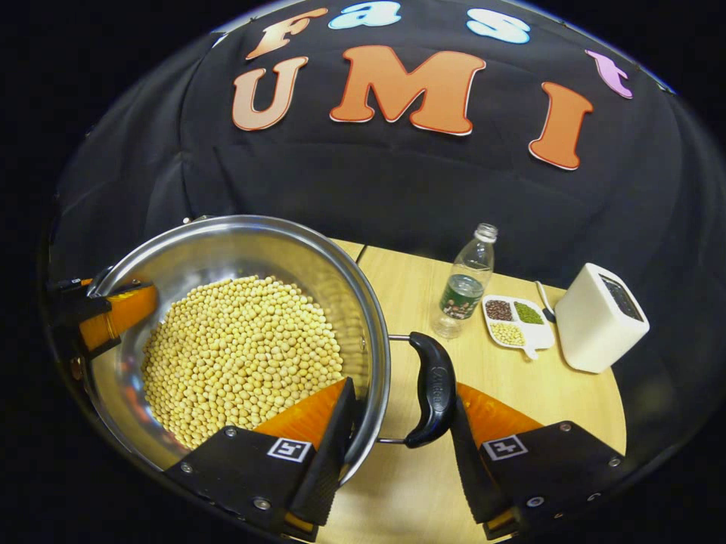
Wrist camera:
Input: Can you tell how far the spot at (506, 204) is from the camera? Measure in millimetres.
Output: Approximately 512 millimetres
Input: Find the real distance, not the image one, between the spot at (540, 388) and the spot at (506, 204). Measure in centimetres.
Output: Approximately 48.7 centimetres
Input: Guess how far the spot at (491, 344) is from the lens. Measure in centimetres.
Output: Approximately 36.9 centimetres
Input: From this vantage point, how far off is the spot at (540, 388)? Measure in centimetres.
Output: Approximately 27.0 centimetres
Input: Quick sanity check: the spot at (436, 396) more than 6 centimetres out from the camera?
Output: Yep
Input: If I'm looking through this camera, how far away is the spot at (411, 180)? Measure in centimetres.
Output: Approximately 55.2 centimetres
